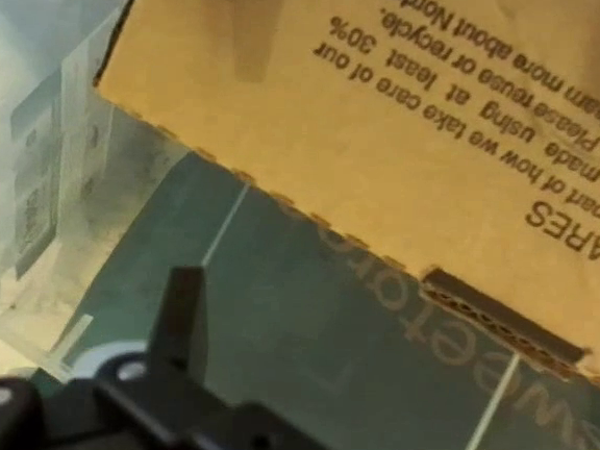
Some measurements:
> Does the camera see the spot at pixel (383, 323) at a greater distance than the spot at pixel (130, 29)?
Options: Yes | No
Yes
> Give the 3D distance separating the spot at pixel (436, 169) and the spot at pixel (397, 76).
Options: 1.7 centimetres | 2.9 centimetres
2.9 centimetres
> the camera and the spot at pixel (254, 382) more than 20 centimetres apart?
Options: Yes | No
Yes
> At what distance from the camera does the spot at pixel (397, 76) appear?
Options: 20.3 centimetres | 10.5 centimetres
20.3 centimetres
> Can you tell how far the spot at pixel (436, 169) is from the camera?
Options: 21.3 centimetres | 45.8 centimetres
21.3 centimetres
